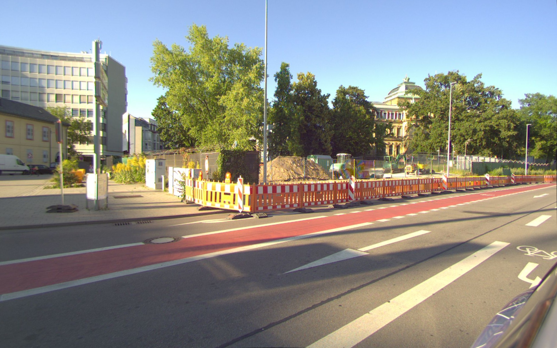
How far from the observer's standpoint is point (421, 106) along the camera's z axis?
72424mm

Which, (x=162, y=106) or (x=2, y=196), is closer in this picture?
(x=2, y=196)

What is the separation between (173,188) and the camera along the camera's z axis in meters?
15.3

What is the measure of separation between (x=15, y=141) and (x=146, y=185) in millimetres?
42888

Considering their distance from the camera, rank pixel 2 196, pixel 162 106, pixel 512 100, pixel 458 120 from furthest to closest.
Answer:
pixel 458 120 → pixel 512 100 → pixel 162 106 → pixel 2 196

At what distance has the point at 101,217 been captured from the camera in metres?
8.73

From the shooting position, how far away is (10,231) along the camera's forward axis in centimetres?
717

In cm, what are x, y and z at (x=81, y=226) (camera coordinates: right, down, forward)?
(-531, 147, 792)

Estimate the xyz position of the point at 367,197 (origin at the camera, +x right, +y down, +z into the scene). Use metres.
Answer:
(4.60, 1.27, 14.25)

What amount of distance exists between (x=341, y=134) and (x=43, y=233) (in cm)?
5188

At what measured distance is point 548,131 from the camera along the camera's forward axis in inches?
2740

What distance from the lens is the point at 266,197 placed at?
14216 millimetres

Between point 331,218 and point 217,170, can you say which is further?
point 217,170

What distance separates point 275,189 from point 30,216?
7.68m

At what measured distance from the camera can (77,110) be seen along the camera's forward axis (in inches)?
2745

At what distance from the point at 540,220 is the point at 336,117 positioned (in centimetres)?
4780

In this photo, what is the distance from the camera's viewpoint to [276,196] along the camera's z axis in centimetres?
1498

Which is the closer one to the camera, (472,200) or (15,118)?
(472,200)

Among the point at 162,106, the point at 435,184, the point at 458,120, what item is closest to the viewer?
the point at 435,184

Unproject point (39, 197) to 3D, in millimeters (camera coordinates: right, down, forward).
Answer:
(-10686, 1150, 13074)

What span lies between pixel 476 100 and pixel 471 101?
967 millimetres

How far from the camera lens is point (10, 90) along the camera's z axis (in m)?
66.5

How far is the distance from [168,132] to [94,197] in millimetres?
39488
